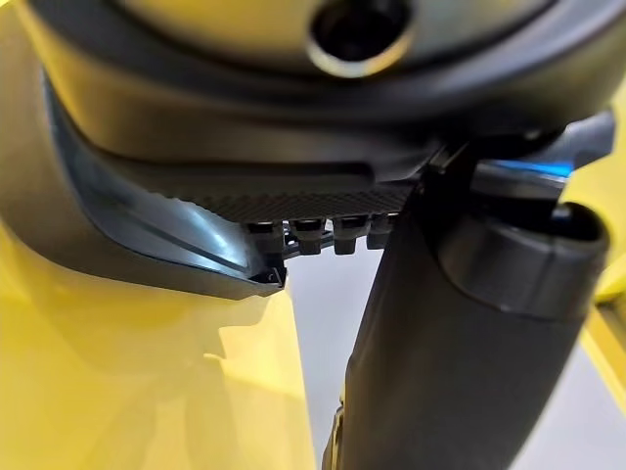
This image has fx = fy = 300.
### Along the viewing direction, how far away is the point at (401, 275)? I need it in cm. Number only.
6.2

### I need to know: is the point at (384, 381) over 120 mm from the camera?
No.

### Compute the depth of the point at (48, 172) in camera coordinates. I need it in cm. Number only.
8.3

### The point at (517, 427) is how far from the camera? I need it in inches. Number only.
2.4

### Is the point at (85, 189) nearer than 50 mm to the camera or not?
No.

